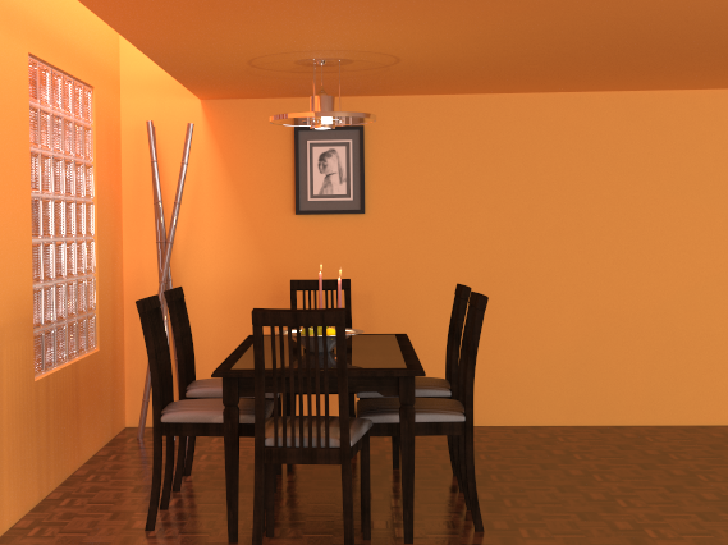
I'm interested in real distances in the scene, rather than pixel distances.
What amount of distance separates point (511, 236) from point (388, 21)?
2370mm

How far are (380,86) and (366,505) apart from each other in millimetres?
2367

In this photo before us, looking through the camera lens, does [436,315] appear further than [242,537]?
Yes

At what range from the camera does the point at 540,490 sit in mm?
4506

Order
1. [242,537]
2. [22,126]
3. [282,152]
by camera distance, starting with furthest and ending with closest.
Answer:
[282,152]
[22,126]
[242,537]

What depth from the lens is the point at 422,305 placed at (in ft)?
19.4

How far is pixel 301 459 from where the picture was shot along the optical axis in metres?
3.43

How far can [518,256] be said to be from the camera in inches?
233

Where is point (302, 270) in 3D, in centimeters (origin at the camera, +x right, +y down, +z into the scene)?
(-32, -1, 590)

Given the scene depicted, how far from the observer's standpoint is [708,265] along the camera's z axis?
5915 mm

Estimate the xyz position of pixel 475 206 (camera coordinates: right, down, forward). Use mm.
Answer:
(570, -341, 5897)

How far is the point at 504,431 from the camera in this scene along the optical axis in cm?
578

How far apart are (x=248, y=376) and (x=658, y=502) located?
1.68 metres

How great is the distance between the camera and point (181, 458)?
14.7 ft

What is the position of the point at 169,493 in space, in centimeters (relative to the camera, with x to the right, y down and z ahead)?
(-72, 82, 418)

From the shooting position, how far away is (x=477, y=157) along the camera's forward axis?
589 cm

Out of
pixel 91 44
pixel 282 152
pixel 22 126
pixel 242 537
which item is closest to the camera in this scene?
pixel 242 537

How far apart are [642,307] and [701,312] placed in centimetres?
30

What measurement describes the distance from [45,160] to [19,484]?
1288 millimetres

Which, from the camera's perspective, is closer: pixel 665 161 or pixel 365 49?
pixel 365 49

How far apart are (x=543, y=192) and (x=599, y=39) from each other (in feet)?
5.76

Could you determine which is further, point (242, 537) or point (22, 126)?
point (22, 126)

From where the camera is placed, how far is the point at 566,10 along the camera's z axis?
11.9 feet
